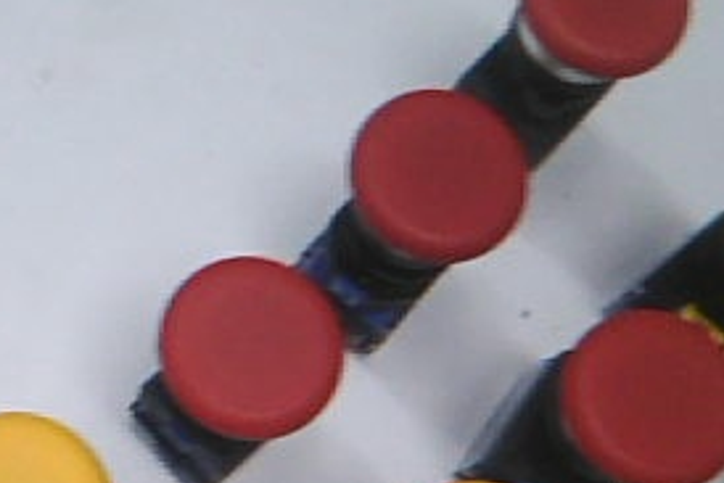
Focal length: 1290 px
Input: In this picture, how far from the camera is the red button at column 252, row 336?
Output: Looks like 261 millimetres.
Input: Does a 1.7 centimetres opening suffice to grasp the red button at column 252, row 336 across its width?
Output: no
